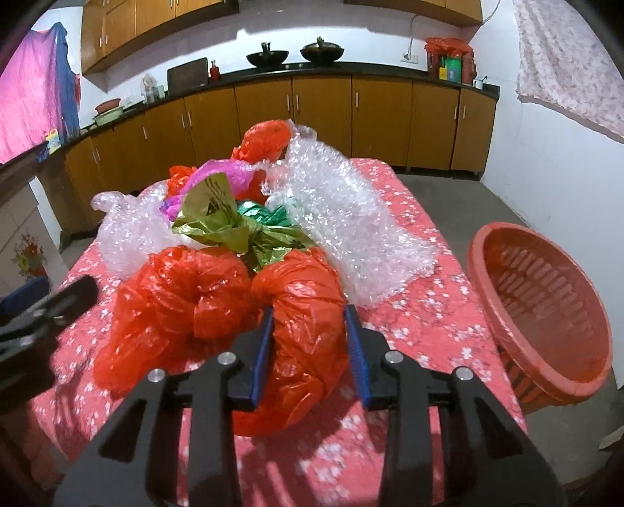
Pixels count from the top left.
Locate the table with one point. (455, 318)
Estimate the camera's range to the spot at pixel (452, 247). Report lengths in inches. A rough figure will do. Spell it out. Thirty-nine inches
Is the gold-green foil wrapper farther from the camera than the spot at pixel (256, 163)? No
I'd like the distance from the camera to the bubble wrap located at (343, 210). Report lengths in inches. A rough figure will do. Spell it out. Eight inches
